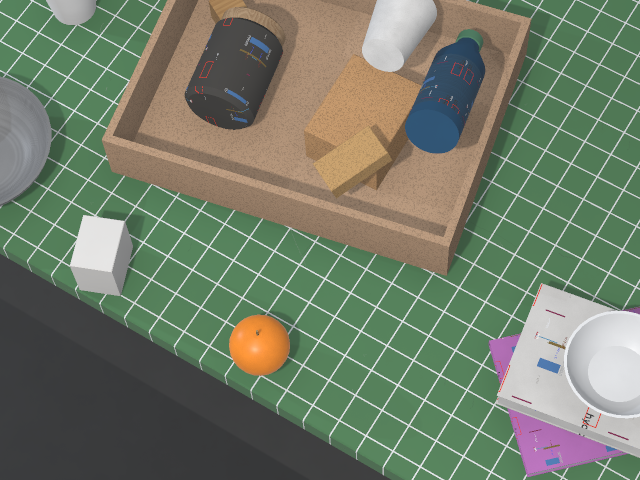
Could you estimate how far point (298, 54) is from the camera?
194.0 cm

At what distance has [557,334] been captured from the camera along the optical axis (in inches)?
68.59

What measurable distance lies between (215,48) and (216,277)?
0.26 m

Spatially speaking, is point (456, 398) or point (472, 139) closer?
point (456, 398)

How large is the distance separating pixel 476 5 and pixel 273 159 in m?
0.29

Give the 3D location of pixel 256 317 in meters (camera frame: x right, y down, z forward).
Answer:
(-0.067, 0.082, 1.746)

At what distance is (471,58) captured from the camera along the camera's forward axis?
1820mm

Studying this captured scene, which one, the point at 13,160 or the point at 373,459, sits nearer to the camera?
the point at 373,459

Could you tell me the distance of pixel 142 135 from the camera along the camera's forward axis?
1.90 metres

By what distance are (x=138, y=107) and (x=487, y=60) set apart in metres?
0.41

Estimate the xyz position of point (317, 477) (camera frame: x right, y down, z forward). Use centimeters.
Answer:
(-0.4, 37.2, 259.6)

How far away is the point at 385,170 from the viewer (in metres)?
1.85

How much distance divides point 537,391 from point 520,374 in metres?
0.03

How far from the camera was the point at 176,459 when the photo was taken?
261.7cm

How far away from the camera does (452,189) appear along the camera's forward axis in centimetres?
185.7

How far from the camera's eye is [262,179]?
1871 mm

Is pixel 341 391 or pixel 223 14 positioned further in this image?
pixel 223 14

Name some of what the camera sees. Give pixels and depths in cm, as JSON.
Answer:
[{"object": "cup", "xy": [396, 31], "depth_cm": 182.2}, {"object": "jar", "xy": [236, 68], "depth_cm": 183.9}]
